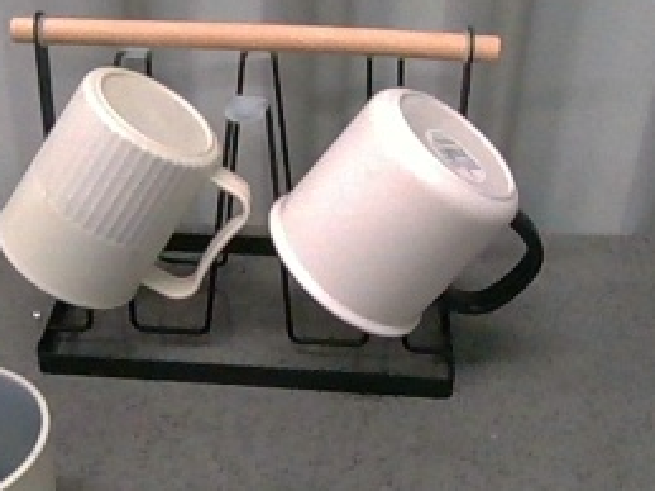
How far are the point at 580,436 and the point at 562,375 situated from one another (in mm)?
50

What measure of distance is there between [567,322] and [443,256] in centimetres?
17.7

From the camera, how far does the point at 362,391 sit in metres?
0.55

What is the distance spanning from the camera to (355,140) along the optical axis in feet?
1.54

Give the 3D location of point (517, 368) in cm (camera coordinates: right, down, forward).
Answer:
(10.5, 6.8, 57.2)

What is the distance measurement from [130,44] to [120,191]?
93 millimetres

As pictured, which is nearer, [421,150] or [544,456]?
[421,150]

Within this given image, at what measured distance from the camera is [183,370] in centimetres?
54.4

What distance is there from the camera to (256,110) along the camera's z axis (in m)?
0.48

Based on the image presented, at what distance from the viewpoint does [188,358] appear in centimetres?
55.8

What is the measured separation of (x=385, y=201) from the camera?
0.46m

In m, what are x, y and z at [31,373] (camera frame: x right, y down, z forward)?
(-0.163, 0.070, 0.547)

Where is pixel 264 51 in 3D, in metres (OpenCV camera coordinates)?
(-0.033, -0.099, 0.512)

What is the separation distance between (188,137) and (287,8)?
181 millimetres

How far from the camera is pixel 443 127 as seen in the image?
48.6 centimetres

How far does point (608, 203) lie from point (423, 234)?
0.947 feet

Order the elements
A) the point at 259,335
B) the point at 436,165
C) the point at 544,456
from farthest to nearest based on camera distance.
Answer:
the point at 259,335
the point at 544,456
the point at 436,165

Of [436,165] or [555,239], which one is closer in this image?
[436,165]

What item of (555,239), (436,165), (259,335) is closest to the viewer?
(436,165)

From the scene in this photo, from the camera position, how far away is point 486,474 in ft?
1.64

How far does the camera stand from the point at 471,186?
45.6 centimetres

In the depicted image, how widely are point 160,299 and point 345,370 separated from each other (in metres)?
0.12
